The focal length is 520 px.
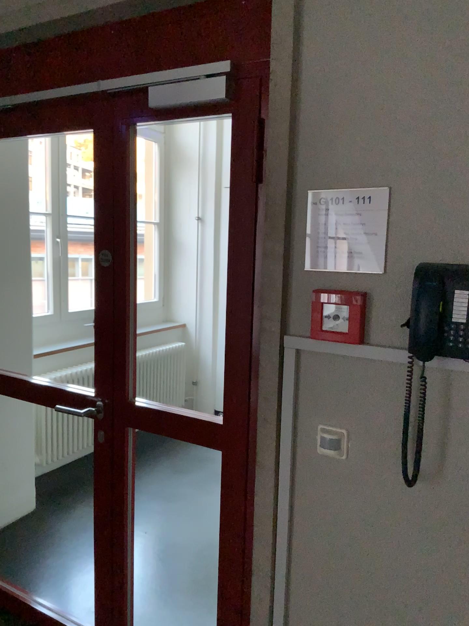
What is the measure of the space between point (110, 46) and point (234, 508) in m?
1.57

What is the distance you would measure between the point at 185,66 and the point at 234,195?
0.43 meters

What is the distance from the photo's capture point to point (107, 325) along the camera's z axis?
1.88 m

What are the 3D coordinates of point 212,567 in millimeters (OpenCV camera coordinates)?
(-108, 1345, 2688)

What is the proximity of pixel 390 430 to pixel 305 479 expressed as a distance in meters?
0.30

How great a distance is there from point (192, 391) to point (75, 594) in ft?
8.35

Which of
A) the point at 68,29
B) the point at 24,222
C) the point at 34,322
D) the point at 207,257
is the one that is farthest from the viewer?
the point at 207,257

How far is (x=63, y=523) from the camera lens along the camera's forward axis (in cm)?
302

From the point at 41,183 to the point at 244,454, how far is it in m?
2.87

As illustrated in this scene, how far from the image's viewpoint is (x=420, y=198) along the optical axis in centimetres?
125

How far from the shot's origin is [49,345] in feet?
12.1

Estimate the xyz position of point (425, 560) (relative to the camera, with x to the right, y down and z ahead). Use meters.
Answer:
(0.49, 0.65, 1.33)

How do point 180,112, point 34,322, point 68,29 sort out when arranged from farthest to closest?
point 34,322, point 68,29, point 180,112

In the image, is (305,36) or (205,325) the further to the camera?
(205,325)

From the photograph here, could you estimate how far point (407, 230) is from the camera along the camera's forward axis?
1.28 m

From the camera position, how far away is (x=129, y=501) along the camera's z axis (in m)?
1.92

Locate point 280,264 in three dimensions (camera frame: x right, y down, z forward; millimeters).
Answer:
(129, -114, 1419)

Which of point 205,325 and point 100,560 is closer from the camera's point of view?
point 100,560

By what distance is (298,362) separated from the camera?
147 centimetres

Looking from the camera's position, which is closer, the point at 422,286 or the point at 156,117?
the point at 422,286

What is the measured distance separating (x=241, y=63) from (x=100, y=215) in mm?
695

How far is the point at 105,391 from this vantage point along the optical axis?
1905 mm

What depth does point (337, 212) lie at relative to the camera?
4.46 feet
